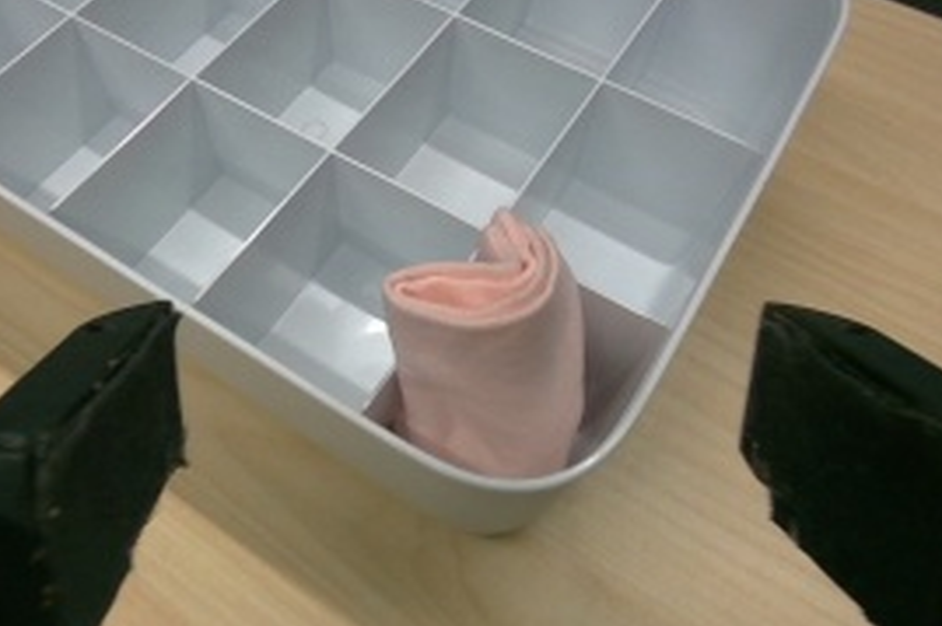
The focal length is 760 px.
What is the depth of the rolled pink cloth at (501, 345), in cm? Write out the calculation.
Actual size ≈ 5.0 cm
Edges: (398, 360), (582, 335)
Size in the image = √((582 − 398)² + (360 − 335)²) = 186 px
Distance = focal length × actual size ÷ size in the image = 760 × 5.0 ÷ 186 = 20.4 cm
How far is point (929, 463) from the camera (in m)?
0.068
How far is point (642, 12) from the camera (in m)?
0.325
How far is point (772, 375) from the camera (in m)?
0.089
